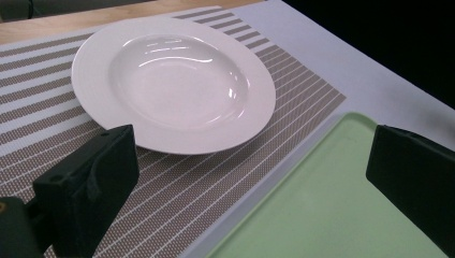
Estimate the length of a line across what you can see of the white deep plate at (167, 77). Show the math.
Physical size ≈ 20.4 cm
Opposite edges: (72, 69), (274, 102)
Apparent size = sqrt((274 - 72)^2 + (102 - 69)^2) = 205 px
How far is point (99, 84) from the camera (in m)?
0.221
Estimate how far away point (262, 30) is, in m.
0.437
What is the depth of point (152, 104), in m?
0.250
